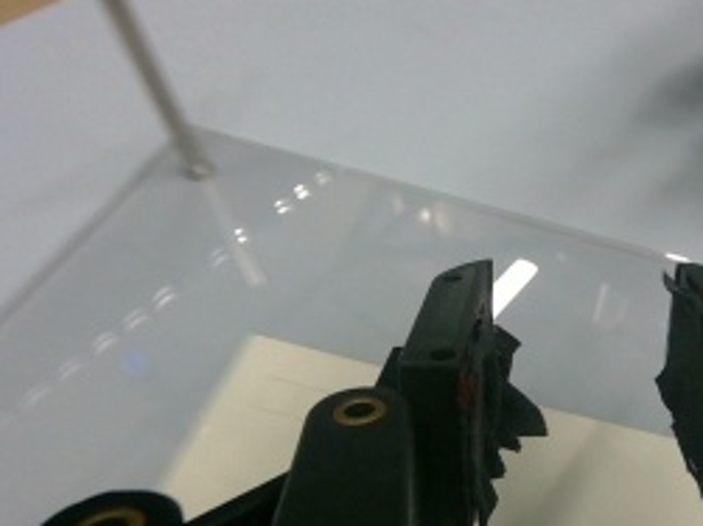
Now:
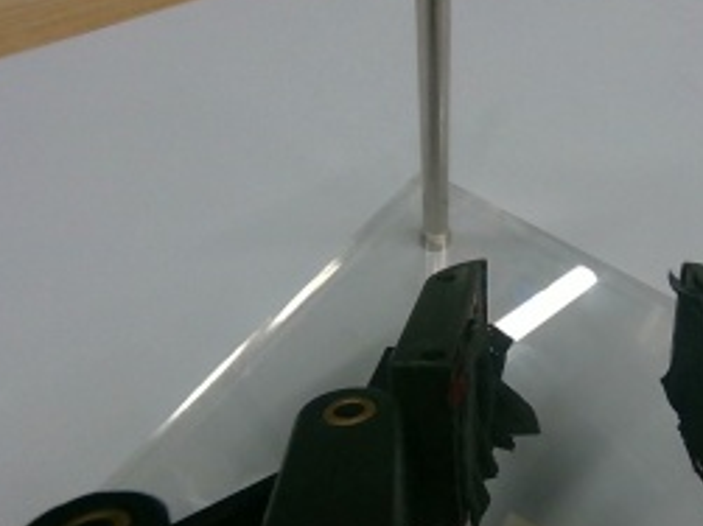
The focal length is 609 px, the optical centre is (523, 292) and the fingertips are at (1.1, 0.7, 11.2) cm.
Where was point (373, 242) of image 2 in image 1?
[148, 184]
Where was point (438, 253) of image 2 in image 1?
[204, 182]
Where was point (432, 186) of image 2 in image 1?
[172, 126]
